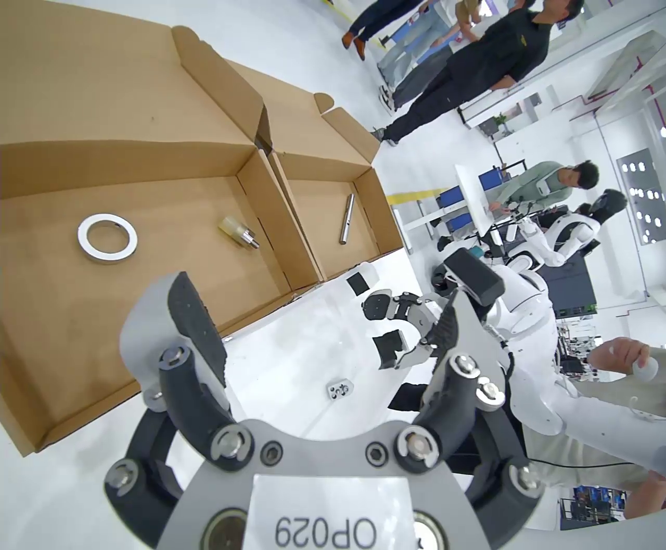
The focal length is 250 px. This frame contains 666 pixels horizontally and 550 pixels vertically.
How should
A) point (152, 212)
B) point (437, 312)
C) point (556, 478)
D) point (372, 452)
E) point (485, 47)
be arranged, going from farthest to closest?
point (485, 47)
point (556, 478)
point (437, 312)
point (152, 212)
point (372, 452)

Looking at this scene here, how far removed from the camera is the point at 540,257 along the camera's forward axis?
1.87 m

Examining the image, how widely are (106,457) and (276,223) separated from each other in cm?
31.9

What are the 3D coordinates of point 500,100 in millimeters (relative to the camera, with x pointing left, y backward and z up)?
(-3165, -4152, 3162)

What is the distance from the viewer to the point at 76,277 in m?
0.22

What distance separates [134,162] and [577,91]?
6.62 meters

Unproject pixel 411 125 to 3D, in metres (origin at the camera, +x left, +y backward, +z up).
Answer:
(-0.767, -2.103, 1.317)

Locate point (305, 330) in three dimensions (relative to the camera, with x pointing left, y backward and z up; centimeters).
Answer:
(2.8, -39.9, -8.4)

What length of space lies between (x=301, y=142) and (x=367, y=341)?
0.40 meters

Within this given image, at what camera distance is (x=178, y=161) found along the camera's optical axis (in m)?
0.29

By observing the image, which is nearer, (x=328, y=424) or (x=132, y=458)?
(x=132, y=458)

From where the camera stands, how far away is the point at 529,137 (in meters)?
4.47

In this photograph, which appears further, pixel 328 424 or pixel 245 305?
pixel 328 424

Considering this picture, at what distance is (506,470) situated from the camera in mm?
64

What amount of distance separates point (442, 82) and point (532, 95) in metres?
3.89

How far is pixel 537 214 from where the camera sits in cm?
209.9

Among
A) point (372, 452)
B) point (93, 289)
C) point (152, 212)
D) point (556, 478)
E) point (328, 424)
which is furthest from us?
point (556, 478)

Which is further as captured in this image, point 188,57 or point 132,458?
point 188,57

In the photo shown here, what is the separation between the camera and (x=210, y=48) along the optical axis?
1.113 ft

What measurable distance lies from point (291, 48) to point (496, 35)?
139.6 cm

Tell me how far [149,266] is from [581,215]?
249.8 centimetres

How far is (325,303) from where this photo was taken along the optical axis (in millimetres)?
448

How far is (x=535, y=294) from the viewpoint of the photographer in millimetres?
360
